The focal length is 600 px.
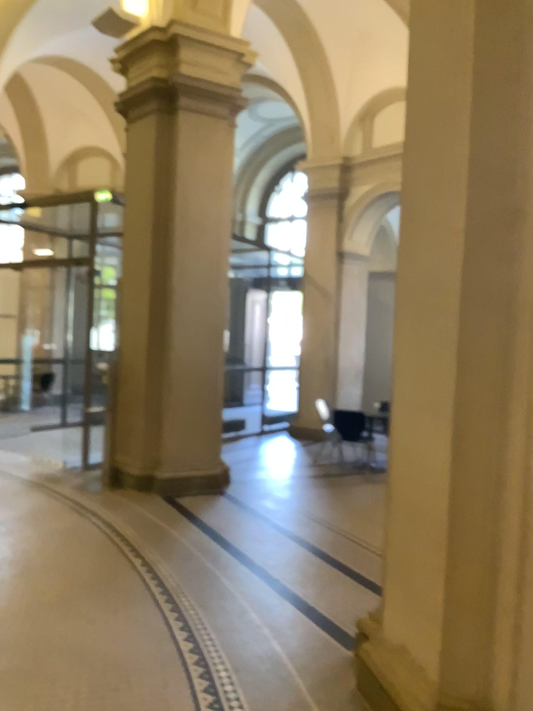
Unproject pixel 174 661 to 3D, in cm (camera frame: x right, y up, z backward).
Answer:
(-45, -154, -294)

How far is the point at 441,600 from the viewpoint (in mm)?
2277

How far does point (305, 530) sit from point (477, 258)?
10.9ft

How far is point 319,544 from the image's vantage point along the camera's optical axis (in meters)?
4.69

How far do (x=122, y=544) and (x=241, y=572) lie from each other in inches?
39.0

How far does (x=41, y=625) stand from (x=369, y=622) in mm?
1778

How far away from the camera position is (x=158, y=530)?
189 inches

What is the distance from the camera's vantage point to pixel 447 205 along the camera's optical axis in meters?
2.38

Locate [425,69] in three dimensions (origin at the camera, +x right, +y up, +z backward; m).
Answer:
(0.70, 1.22, -2.62)

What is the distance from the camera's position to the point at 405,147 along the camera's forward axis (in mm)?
2758

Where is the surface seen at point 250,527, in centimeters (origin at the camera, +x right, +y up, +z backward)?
(-13, -150, -497)

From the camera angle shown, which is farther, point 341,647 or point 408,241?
point 341,647

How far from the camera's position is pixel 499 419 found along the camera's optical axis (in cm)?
221

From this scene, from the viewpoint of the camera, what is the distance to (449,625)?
227 cm

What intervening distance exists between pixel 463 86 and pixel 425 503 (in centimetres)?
165

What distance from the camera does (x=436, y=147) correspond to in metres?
2.49

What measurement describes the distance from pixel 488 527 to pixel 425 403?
54 cm

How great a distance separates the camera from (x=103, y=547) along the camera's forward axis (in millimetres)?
4414

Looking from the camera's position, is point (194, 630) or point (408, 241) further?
point (194, 630)

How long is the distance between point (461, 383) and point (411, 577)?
89 centimetres
